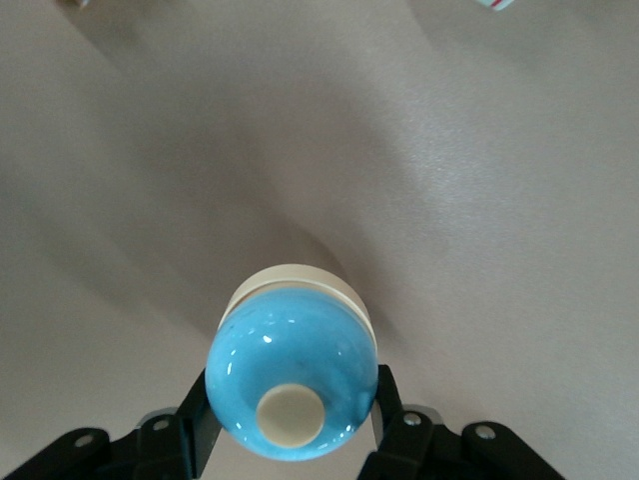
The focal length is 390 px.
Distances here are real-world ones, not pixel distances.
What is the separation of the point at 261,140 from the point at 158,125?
4.5cm

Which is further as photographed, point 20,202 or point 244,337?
point 20,202

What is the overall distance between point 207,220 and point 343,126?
0.07m

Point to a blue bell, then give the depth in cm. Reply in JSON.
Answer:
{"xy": [294, 389], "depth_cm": 11.1}

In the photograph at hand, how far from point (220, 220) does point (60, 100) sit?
3.35 inches

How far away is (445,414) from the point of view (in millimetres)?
196

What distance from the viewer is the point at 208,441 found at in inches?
5.22

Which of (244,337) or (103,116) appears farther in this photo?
(103,116)

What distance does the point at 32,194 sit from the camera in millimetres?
177

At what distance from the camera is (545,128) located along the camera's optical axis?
158mm

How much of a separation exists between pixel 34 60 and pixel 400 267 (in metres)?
0.18

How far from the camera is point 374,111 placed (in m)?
0.16

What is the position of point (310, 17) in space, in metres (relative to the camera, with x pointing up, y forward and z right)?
(0.089, 0.152, -0.005)

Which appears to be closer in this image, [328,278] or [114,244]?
[328,278]

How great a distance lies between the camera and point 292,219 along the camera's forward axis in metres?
0.17

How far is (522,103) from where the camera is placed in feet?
0.51

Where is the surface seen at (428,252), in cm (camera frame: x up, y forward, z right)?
(-0.5, 17.4, 4.8)

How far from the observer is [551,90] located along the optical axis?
154 mm
